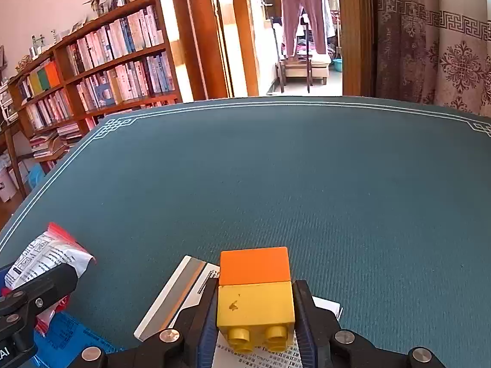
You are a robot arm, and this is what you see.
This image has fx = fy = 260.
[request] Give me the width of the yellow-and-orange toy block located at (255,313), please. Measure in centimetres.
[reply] 3.1 centimetres
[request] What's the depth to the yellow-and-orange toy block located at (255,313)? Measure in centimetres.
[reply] 10.1 centimetres
